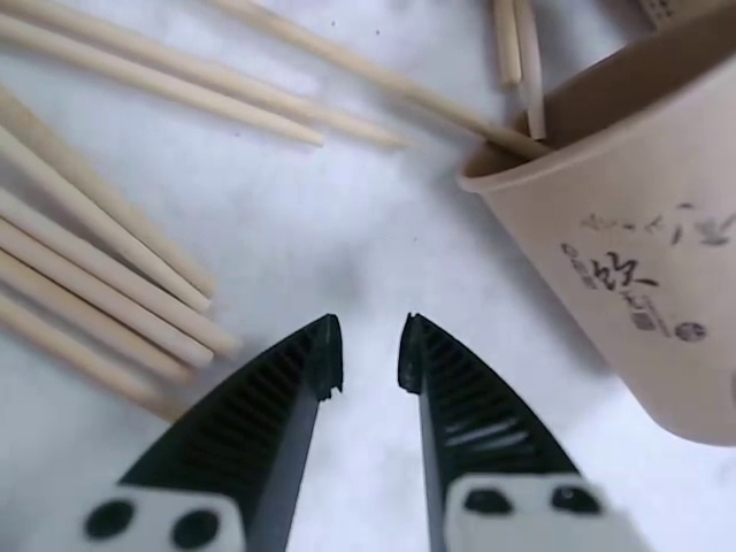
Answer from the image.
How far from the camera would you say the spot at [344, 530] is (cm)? That's 14.7 centimeters.
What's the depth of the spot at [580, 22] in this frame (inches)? The depth is 7.2 inches.
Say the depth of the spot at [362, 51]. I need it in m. Estimated at 0.160 meters.
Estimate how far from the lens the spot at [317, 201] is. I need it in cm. Approximately 15.5 centimeters.
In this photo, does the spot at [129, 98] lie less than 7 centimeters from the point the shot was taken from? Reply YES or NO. NO
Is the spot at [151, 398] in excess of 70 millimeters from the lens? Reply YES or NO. YES
